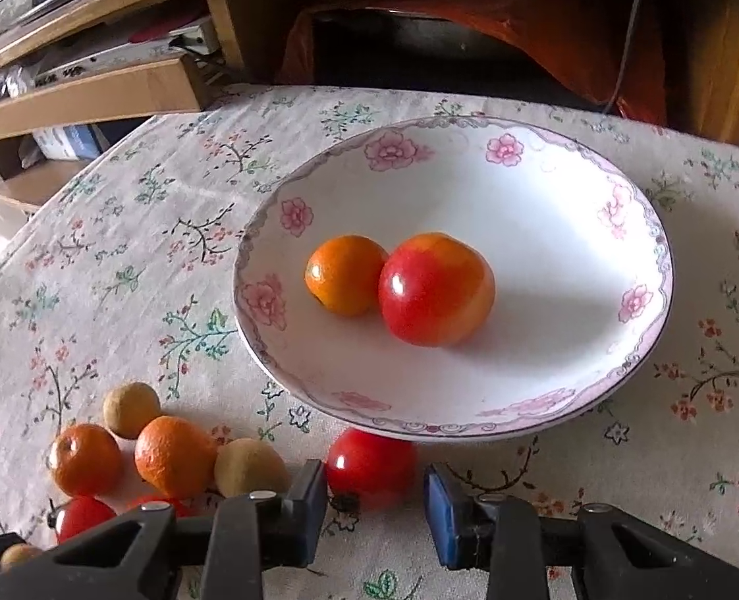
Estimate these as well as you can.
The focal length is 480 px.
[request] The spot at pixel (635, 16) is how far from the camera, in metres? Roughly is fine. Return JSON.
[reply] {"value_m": 0.25}
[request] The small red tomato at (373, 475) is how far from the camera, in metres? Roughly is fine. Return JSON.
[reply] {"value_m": 0.15}
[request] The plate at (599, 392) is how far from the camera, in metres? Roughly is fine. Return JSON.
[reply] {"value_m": 0.14}
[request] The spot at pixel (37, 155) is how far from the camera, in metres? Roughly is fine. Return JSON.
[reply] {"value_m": 0.77}
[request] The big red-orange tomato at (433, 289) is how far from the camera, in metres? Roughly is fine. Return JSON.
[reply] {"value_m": 0.17}
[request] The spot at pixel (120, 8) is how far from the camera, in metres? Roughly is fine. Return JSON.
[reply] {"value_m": 0.34}
